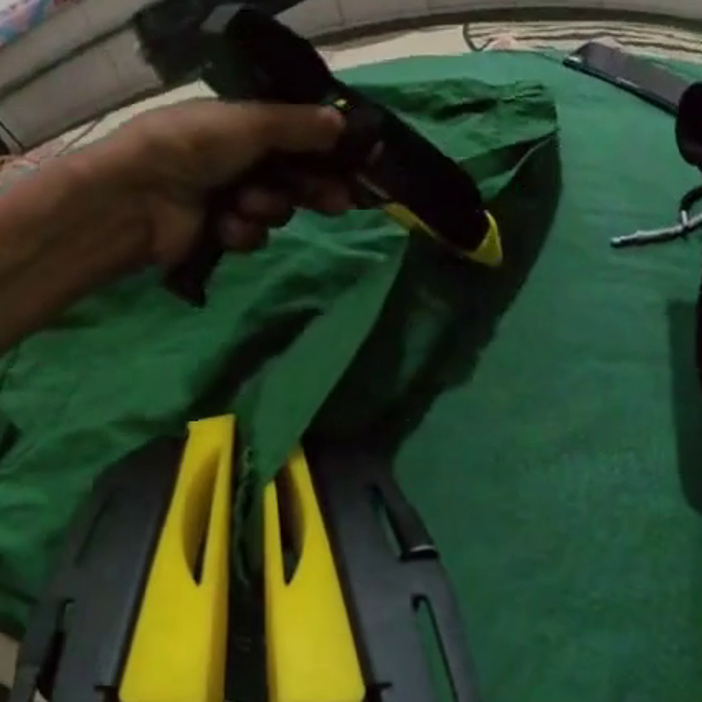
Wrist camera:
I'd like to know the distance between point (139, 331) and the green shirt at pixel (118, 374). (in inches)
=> 2 inches.
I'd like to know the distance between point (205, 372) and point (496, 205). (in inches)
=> 13 inches.
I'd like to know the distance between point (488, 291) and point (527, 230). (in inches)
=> 4 inches.
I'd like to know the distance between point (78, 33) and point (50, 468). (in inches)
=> 77 inches.
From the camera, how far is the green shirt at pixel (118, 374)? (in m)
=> 0.41 meters.
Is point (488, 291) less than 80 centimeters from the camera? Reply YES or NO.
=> YES.
